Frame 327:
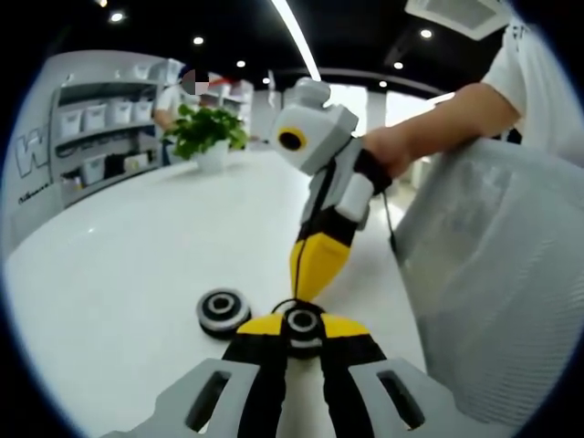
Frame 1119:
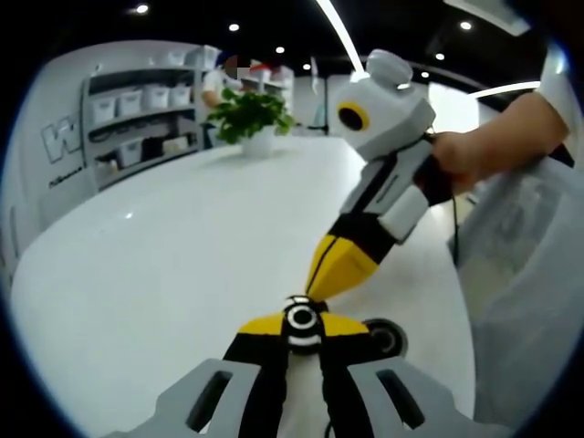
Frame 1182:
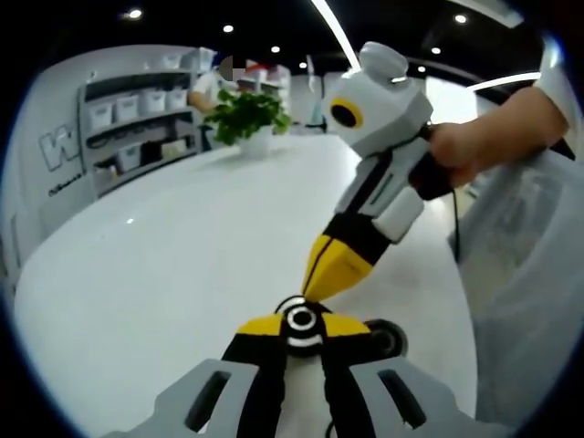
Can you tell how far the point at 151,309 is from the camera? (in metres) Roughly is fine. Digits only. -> 0.14
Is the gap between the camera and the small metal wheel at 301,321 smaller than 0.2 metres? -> yes
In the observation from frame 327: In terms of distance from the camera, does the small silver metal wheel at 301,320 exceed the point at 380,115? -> no
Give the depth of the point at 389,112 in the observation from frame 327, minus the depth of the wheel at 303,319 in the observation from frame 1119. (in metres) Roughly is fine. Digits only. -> 4.00
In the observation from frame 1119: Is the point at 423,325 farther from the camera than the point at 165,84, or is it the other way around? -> point at 165,84
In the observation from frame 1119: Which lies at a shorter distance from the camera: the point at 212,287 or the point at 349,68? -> point at 212,287
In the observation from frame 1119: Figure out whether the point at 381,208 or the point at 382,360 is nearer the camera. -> point at 382,360
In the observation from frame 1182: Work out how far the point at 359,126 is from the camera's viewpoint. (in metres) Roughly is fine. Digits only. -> 0.12
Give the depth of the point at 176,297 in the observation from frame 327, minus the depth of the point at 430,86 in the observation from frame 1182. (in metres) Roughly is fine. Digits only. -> -2.93
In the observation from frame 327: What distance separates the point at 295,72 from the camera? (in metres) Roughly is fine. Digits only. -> 3.71
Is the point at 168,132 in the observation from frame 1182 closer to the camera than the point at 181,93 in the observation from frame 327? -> no
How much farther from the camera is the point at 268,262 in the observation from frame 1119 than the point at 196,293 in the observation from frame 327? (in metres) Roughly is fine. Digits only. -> 0.04
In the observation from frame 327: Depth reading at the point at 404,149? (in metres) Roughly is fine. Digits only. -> 0.18
